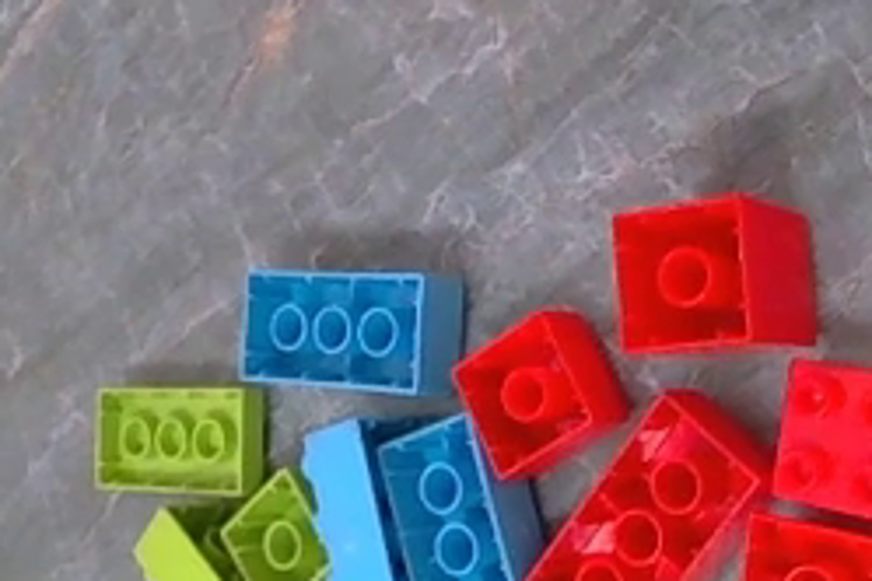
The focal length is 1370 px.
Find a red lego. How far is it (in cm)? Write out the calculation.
Position in the image: (716, 271)
Edges: (619, 279), (811, 268)
Size in pixels = √((811 - 619)² + (279 - 268)²) = 192 px
Actual size ≈ 4.5 cm
Distance from the camera = focal length · actual size / size in pixels = 1370 · 4.5 / 192 = 32.1 cm
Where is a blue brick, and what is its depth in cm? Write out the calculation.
Position in the image: (316, 330)
Edges: (352, 385), (355, 273)
Size in pixels = √((355 - 352)² + (385 - 273)²) = 112 px
Actual size ≈ 3.1 cm
Distance from the camera = focal length · actual size / size in pixels = 1370 · 3.1 / 112 = 37.9 cm
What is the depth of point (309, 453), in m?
0.365
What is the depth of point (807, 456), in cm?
29.9
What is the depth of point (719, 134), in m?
0.342
